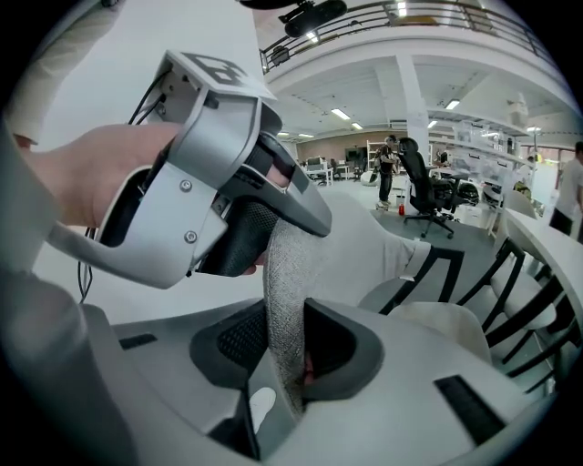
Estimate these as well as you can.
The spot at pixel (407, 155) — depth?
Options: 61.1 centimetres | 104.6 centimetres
104.6 centimetres

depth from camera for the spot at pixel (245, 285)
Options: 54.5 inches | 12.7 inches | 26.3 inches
26.3 inches

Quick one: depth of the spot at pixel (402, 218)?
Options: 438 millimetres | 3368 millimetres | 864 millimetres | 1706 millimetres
1706 millimetres

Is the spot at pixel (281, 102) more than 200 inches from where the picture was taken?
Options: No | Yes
No

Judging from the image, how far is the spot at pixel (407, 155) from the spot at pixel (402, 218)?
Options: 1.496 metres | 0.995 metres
0.995 metres

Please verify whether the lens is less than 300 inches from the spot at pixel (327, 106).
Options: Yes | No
Yes

